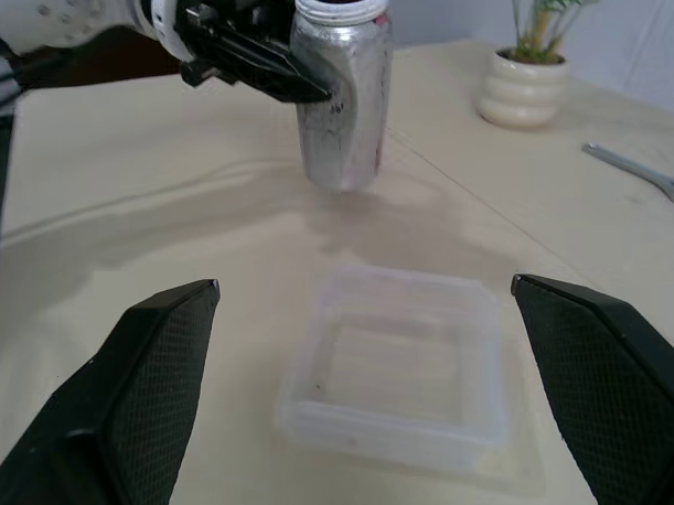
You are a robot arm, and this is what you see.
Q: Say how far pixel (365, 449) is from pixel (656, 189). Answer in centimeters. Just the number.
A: 42.5
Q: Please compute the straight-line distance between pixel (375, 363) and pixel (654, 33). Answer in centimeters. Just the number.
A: 67.7
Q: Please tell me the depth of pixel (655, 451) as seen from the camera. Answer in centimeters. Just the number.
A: 6.0
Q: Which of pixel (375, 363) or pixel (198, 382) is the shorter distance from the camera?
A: pixel (198, 382)
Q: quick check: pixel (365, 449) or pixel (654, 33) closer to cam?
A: pixel (365, 449)
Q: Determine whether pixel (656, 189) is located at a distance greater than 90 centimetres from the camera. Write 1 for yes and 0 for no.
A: 0
